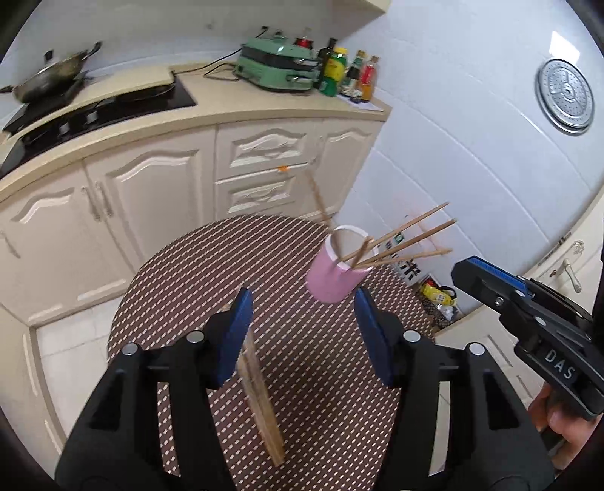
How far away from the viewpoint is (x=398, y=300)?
41.6 cm

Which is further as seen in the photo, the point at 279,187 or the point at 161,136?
the point at 279,187

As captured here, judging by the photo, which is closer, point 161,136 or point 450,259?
point 161,136

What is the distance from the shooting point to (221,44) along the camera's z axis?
2.524 feet

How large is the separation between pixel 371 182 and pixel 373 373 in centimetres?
106.8

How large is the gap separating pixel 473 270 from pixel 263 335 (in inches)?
11.41

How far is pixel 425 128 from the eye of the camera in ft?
2.834

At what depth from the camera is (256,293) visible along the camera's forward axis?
0.358 m

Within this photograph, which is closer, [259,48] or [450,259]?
[259,48]

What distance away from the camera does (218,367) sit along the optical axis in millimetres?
67

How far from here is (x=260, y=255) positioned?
1.334ft

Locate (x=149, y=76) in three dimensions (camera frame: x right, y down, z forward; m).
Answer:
(-0.486, -0.497, 0.493)

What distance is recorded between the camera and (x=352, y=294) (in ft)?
1.319

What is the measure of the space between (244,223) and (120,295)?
2.899 ft

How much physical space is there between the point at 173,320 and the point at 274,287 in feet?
0.562

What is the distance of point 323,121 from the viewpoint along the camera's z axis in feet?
2.655

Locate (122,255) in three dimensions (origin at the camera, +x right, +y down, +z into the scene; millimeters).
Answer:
(-675, 86, 682)

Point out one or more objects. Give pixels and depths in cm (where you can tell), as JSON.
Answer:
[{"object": "wok", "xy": [49, 77]}, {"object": "green appliance", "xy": [279, 68], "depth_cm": 67.2}, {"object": "pink cup", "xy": [332, 274], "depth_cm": 32.0}, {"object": "round brown dotted table", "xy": [196, 287], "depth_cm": 33.4}, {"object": "black hob", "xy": [94, 113]}]
